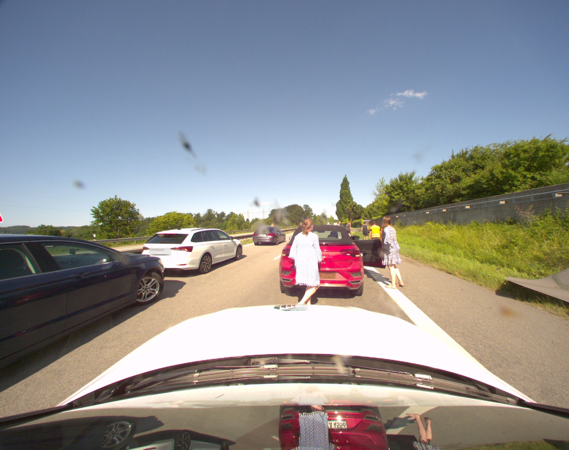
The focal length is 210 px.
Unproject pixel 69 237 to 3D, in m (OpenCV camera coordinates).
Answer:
(-3.05, 0.19, 2.96)

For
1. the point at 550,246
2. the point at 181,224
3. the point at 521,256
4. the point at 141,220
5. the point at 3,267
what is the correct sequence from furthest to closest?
the point at 181,224 → the point at 141,220 → the point at 521,256 → the point at 550,246 → the point at 3,267

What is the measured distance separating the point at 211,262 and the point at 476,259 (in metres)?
10.3

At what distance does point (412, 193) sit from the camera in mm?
24109

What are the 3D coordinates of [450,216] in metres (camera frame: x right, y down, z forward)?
(11.50, -0.53, 15.11)

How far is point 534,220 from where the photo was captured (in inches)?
335

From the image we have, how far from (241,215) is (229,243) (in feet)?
215

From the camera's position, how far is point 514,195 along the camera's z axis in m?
9.99

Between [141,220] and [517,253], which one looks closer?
[517,253]

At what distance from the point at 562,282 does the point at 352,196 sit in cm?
5710

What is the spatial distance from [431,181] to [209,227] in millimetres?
18079

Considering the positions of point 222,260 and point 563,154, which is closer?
point 222,260

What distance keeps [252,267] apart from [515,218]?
40.5ft

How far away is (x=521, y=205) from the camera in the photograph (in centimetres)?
968

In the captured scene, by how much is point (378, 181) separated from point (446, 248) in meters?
29.8

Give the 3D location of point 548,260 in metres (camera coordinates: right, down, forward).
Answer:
(7.95, 1.09, 6.50)

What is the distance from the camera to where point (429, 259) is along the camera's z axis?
27.5 ft

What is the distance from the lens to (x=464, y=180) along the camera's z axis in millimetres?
15550

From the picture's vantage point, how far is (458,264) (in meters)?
6.93

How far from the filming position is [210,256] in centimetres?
716

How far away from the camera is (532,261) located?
6819 mm

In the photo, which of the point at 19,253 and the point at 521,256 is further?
the point at 521,256

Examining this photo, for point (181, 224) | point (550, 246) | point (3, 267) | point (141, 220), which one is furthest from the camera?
point (181, 224)
